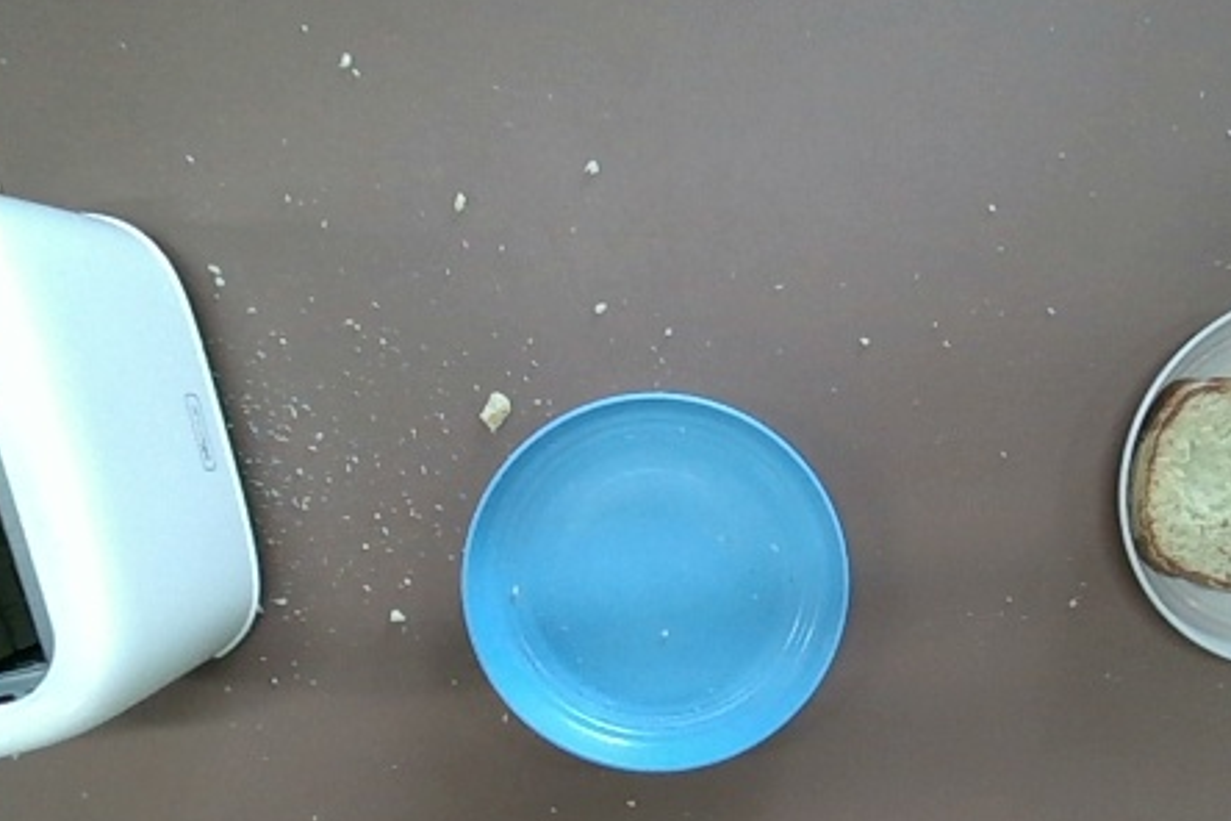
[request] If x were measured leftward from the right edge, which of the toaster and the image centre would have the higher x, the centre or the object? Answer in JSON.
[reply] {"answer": "the object"}
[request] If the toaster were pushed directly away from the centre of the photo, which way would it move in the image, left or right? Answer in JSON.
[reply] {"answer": "left"}
